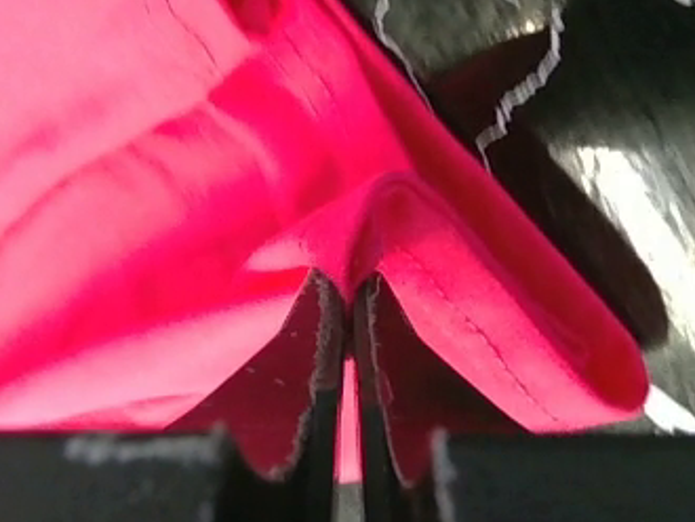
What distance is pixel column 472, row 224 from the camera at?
Roughly 166mm.
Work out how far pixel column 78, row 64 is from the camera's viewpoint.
Roughly 204mm.
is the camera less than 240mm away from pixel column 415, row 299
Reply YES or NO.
YES.
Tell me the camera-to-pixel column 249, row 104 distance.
Roughly 181mm.
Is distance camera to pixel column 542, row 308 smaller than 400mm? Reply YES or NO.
YES.
